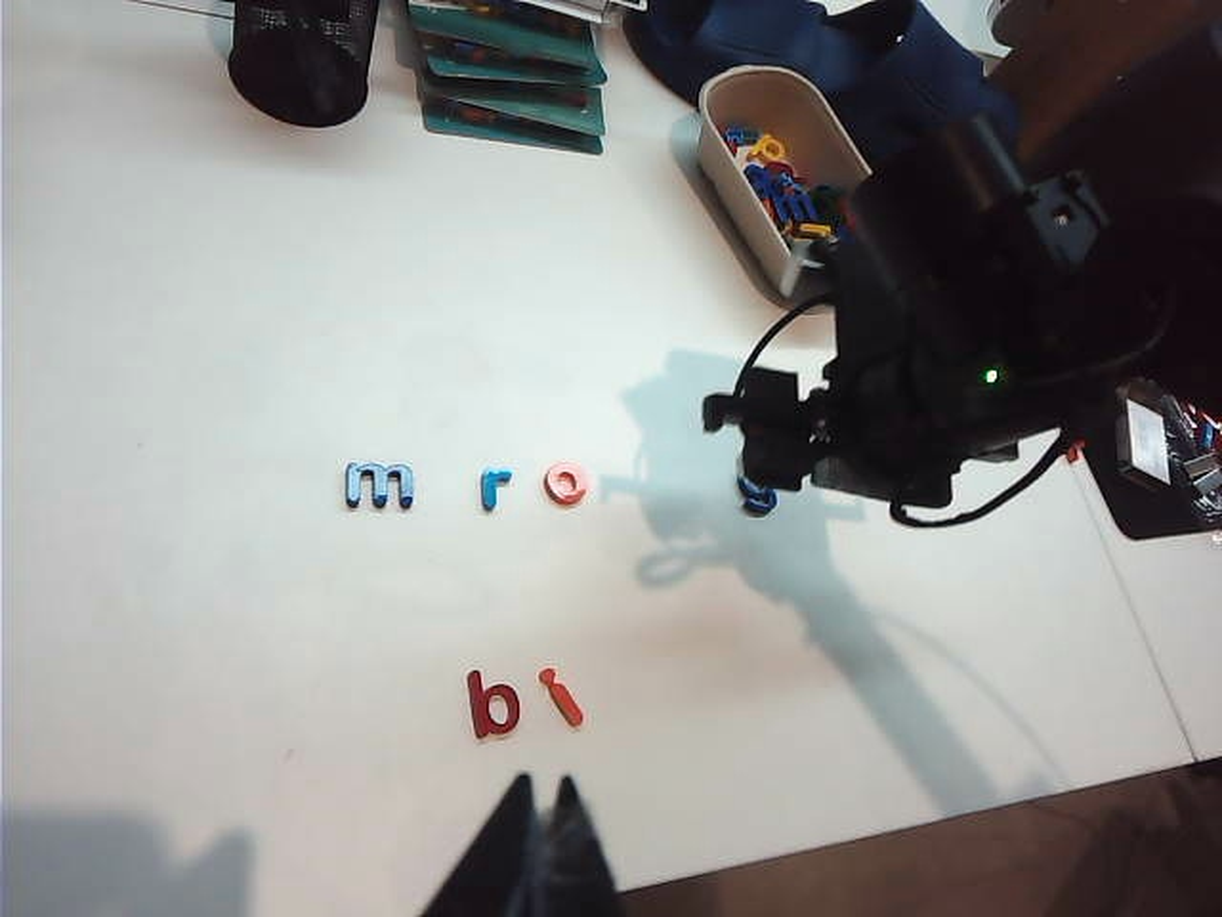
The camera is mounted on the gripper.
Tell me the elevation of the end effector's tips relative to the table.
33.3 centimetres

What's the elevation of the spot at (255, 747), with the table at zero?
0.0 centimetres

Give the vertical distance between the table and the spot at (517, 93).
1.6 centimetres

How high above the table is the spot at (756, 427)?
13.6 centimetres

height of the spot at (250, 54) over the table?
2.2 centimetres

